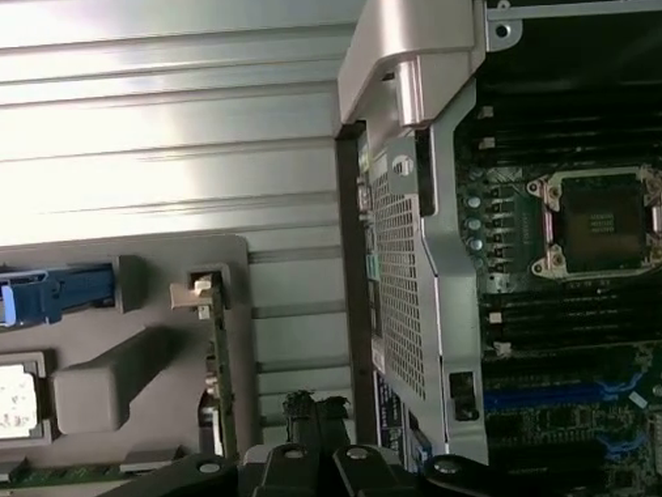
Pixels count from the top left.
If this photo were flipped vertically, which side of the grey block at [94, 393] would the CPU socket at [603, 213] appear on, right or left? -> right
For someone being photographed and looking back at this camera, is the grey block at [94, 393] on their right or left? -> right
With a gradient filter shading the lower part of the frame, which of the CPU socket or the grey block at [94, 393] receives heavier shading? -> the grey block
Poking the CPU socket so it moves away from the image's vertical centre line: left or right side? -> left
